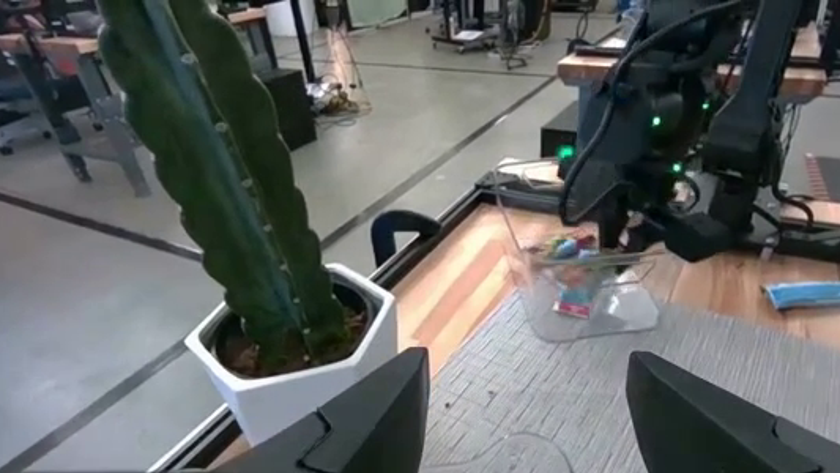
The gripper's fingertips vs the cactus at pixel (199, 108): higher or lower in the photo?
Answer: lower
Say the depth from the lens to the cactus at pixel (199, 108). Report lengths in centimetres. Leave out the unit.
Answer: 24.9
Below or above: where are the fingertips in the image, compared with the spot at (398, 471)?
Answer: above
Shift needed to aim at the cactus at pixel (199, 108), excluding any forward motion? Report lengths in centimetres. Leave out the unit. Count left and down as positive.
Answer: [+15.5, -5.4]
